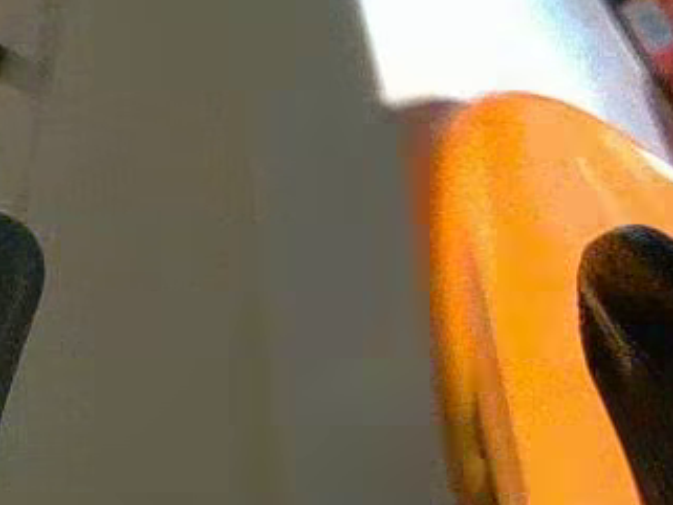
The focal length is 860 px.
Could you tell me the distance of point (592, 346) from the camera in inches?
4.09

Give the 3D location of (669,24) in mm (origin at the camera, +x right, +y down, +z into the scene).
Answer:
(162, -113, 429)

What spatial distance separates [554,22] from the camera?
33.0 centimetres

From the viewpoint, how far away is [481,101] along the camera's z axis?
0.545ft

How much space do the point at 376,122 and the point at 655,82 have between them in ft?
1.035

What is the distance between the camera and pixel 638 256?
93mm

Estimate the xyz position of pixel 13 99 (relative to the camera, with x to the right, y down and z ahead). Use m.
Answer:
(-0.144, -0.068, 0.361)

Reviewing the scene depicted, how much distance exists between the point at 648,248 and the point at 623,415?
1.9 centimetres

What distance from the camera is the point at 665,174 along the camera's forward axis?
23.5cm

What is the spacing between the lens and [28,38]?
0.384 meters

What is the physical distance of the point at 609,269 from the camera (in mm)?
98

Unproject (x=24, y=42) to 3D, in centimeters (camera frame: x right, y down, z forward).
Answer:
(-14.8, -9.9, 38.3)

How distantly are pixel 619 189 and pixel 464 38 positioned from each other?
59 millimetres

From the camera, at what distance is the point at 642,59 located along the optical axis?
0.437 meters

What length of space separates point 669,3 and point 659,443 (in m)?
0.390

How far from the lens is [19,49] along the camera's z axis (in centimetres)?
38.0
